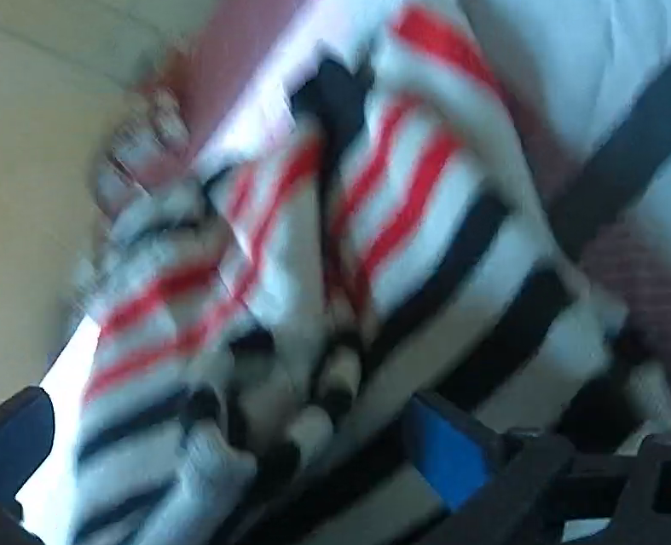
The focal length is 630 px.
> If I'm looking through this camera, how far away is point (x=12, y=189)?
Approximately 6ft
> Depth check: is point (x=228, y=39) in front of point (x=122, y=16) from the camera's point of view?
Yes
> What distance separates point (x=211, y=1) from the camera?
Approximately 8ft
